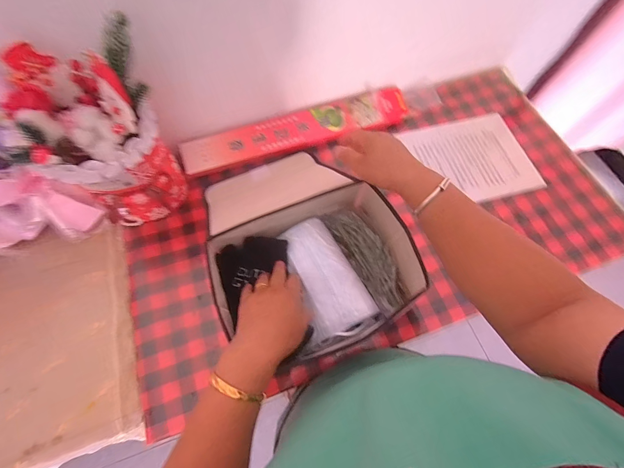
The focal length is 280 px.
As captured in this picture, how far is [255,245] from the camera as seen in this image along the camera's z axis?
1.552 ft

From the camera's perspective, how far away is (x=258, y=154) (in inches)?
23.75

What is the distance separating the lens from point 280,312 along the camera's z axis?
1.061 ft

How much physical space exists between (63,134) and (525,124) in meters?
0.880

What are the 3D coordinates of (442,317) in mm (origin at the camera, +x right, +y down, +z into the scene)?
(233, 149, 501)

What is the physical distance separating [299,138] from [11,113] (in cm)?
43.9

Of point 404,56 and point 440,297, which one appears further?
point 404,56

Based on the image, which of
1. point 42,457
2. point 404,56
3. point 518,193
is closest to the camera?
point 42,457

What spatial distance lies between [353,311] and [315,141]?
1.286ft

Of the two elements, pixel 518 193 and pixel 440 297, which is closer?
pixel 440 297

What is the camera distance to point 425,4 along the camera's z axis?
0.757 meters

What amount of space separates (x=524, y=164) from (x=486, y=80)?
259mm

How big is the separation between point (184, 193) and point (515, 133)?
0.748m

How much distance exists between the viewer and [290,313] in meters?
0.333

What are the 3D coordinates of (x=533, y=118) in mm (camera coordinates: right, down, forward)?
(521, -271, 663)

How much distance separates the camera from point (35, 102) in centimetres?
36.8

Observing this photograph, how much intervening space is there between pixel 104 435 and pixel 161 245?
0.304 m

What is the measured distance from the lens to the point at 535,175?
24.03 inches

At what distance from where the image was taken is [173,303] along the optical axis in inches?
19.33

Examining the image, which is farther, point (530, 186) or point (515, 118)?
point (515, 118)

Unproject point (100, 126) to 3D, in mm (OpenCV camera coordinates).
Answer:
(-280, -143, 373)

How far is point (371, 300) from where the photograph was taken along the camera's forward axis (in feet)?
1.301

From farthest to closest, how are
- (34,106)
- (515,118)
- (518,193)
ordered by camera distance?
(515,118), (518,193), (34,106)
